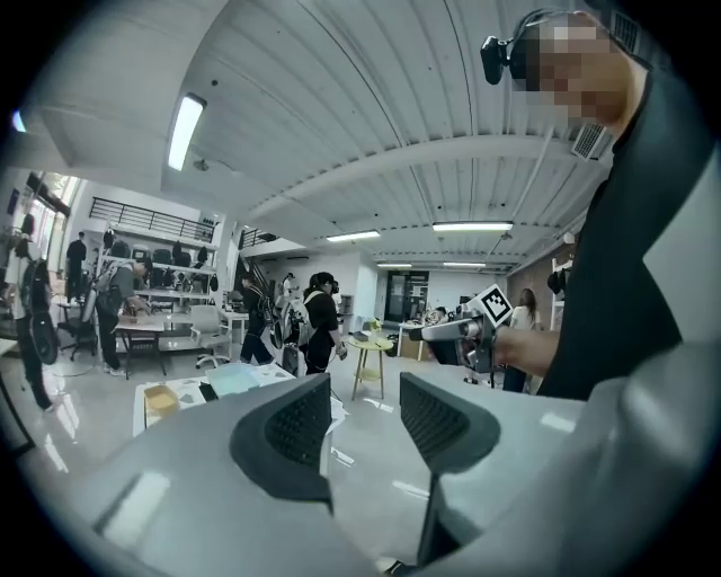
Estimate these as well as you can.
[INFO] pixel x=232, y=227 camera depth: 2.83 meters.
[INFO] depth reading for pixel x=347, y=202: 2.74 meters.
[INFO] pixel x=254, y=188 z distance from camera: 2.31 meters.
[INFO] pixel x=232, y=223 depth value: 2.83 meters.
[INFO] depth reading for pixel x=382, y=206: 2.77 meters.
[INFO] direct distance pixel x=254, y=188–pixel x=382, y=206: 2.22 meters.
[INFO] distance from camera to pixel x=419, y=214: 2.86 meters.
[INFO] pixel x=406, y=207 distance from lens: 2.70 meters.
